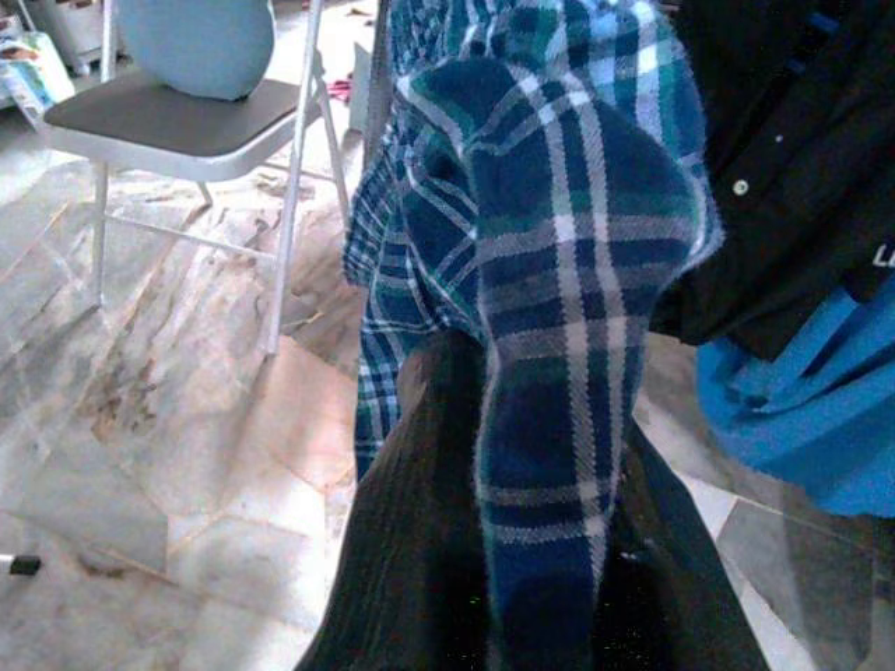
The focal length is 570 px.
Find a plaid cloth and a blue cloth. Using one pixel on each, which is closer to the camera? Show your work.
Plaid cloth: at (533, 201), depth ≈ 5.9 cm
Blue cloth: at (206, 48), depth ≈ 96.2 cm
Comparison: 5.9 < 96.2
Closer to the camera: plaid cloth
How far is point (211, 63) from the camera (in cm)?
97.2
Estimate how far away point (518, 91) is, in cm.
6.6
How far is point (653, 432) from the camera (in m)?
1.081
